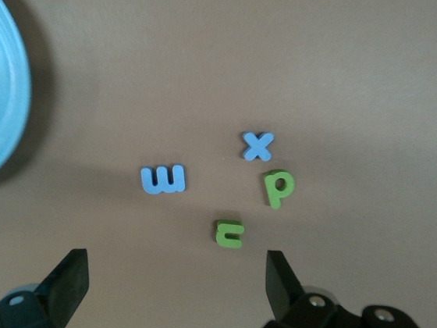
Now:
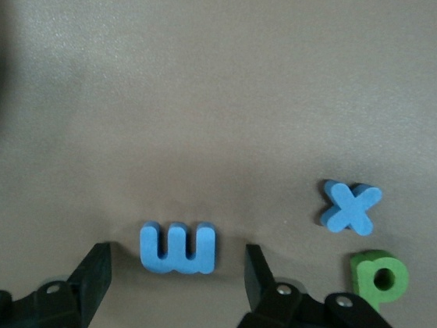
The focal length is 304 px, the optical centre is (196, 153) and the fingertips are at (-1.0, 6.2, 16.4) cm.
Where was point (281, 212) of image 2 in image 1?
[220, 153]
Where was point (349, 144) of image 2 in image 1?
[253, 109]
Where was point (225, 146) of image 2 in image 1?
[183, 118]
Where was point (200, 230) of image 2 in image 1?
[174, 167]
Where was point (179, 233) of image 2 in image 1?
[163, 170]
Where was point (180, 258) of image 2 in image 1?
[165, 184]
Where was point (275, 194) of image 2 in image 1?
[215, 143]
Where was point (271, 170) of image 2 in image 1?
[211, 130]
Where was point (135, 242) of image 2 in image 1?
[138, 178]
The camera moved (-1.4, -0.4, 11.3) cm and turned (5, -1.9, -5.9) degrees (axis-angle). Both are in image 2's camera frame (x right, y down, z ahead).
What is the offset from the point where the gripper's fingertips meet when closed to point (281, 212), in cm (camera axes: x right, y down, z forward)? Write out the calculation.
Same point in image 1: (220, 153)
Lens distortion: small
Corrected for the turn = (220, 153) rotated by (-5, 1.9, 5.9) degrees = (229, 183)
Shift in x = 229 − 281 = -52 px
Pixels from centre = 229 − 196 = 33 px
Depth = (focal length × move right − pixels from centre × move ahead) ÷ shift = (304 × (-1.4) − 33 × 11.3) ÷ (-52) = (-425.6 − 372.9) ÷ (-52) = -798.5 ÷ (-52) = 15.4 cm
Right of the camera = (x − centre x) × depth ÷ focal length = (281 − 196) × 15.4 ÷ 304 = 4.3 cm
Down from the camera = (y − centre y) × depth ÷ focal length = (212 − 153) × 15.4 ÷ 304 = 3.0 cm
From the fingertips = (right, down, depth) − fingertips = (4.3, 3.0, 15.4) − (-1.0, 6.2, 16.4) = (5.3, -3.2, -1.0) cm
Between the fingers? no
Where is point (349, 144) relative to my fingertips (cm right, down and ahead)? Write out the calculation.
Same point in image 1: (253, 109)
Lens distortion: small
Corrected for the turn = (253, 109) rotated by (-5, 1.9, 5.9) degrees = (266, 142)
Shift in x = 266 − 349 = -83 px
Pixels from centre = 266 − 196 = 70 px
Depth = (focal length × move right − pixels from centre × move ahead) ÷ shift = (304 × (-1.4) − 70 × 11.3) ÷ (-83) = (-425.6 − 791) ÷ (-83) = -1216.6 ÷ (-83) = 14.7 cm
Right of the camera = (x − centre x) × depth ÷ focal length = (349 − 196) × 14.7 ÷ 304 = 7.4 cm
Down from the camera = (y − centre y) × depth ÷ focal length = (144 − 153) × 14.7 ÷ 304 = -0.4 cm
From the fingertips = (right, down, depth) − fingertips = (7.4, -0.4, 14.7) − (-1.0, 6.2, 16.4) = (8.4, -6.6, -1.7) cm
Between the fingers? no
